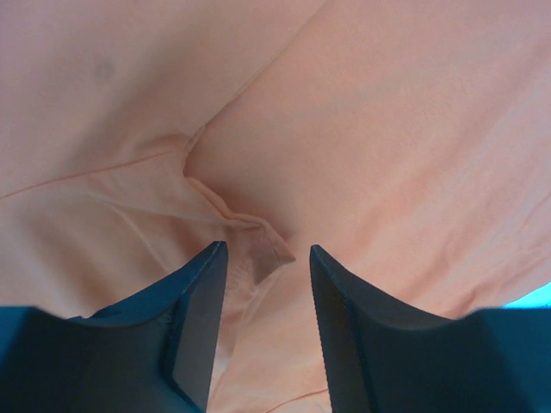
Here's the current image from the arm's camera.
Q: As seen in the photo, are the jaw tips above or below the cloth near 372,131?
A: below
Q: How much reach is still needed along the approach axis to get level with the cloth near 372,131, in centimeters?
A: 4
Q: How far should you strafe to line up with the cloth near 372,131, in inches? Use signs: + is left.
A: -2
